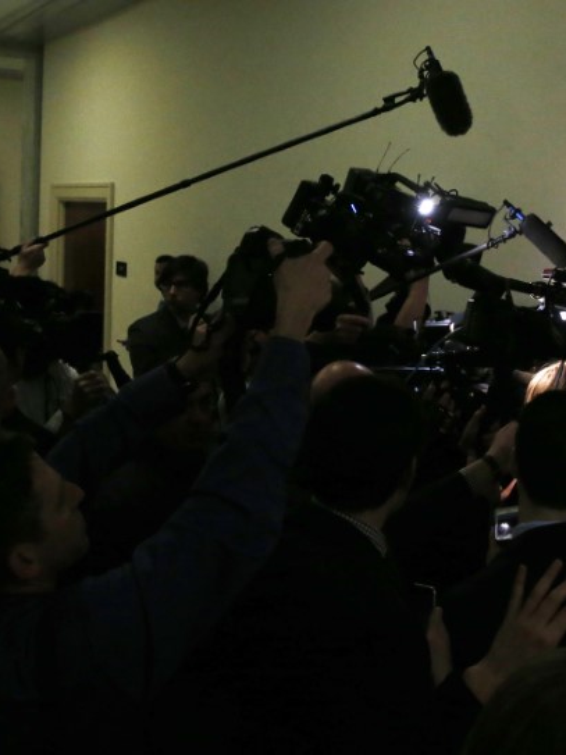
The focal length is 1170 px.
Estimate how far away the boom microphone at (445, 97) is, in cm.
338.7
